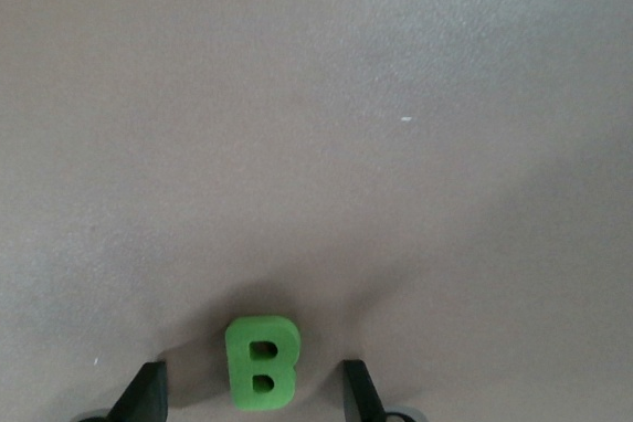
Gripper vs the small green letter in the camera picture: move up or move down to point straight at it? up
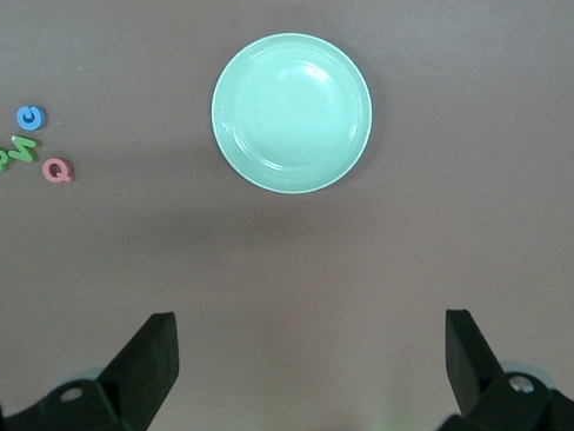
Gripper vs the light green plate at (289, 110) in the camera picture: move up or move down to point straight at it? up
